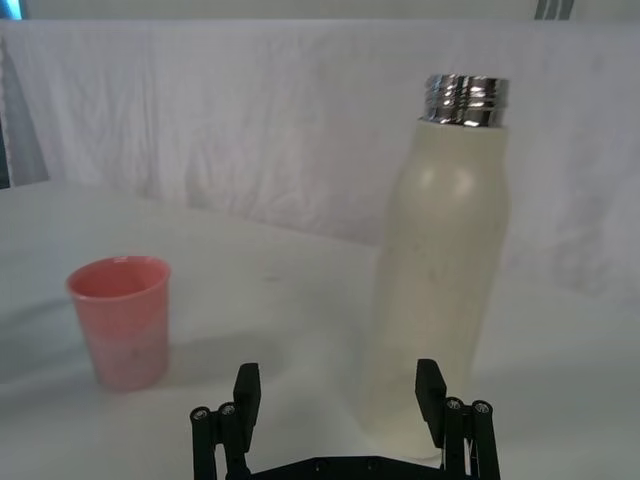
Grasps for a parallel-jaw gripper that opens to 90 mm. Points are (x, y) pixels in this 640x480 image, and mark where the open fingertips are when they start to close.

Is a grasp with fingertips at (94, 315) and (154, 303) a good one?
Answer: No

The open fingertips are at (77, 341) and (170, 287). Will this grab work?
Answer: Yes

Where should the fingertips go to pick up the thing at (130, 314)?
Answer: [[55, 323], [186, 296]]

